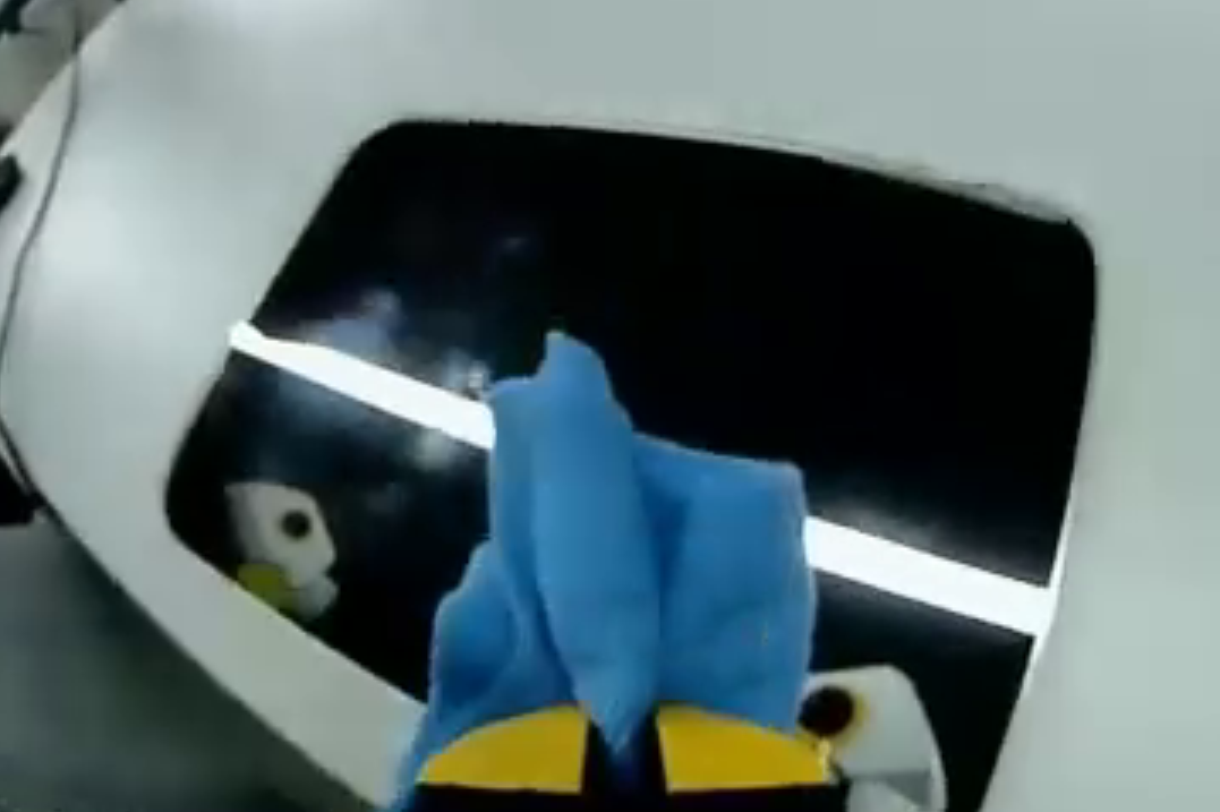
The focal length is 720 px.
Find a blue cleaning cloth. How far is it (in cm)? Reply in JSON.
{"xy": [637, 579], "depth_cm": 11.1}
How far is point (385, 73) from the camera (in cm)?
26.3
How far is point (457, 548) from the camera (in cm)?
15.7
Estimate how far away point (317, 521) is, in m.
0.172
